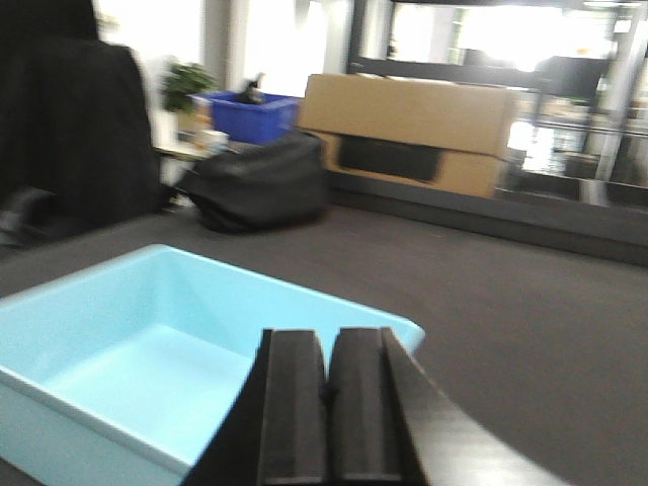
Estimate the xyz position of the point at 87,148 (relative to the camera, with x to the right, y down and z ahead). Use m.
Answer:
(-0.470, -0.158, 1.006)

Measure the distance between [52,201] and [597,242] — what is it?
3.673 ft

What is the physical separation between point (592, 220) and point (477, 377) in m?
0.528

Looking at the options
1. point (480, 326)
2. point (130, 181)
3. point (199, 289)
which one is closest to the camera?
point (199, 289)

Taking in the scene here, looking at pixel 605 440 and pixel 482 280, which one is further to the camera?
pixel 482 280

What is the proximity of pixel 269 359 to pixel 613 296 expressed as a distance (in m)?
0.823

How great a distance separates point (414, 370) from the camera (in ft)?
0.327

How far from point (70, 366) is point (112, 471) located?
0.672 ft

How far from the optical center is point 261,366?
0.096 meters

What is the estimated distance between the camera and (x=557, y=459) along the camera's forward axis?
429mm

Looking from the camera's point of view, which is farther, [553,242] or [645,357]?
[553,242]

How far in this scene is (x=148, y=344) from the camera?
0.529 m

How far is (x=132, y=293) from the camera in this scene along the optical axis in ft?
1.705

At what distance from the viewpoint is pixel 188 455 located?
15.17 inches

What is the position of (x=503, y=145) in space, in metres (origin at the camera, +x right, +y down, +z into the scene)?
(0.426, -0.193, 1.183)

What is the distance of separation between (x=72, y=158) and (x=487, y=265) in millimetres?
837

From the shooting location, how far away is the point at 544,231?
0.958 metres

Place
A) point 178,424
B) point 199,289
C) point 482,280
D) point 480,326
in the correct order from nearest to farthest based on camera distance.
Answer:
1. point 178,424
2. point 199,289
3. point 480,326
4. point 482,280

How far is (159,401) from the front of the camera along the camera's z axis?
17.48 inches

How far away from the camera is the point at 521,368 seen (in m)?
0.562

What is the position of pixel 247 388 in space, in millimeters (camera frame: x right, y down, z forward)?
(-14, 29, 91)

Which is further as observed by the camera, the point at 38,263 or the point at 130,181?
the point at 130,181

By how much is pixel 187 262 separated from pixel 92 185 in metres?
0.597
